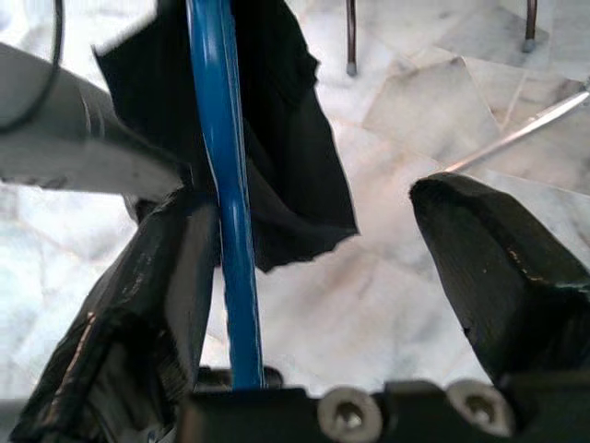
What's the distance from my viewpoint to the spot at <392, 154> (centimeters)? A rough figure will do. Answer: 89
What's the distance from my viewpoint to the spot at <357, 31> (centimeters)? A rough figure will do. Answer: 102
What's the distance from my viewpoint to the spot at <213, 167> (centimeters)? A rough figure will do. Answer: 10
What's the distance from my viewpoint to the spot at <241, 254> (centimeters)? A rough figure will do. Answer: 11
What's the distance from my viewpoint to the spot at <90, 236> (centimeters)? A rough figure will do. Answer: 89
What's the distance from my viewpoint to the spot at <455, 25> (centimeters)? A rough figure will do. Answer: 101
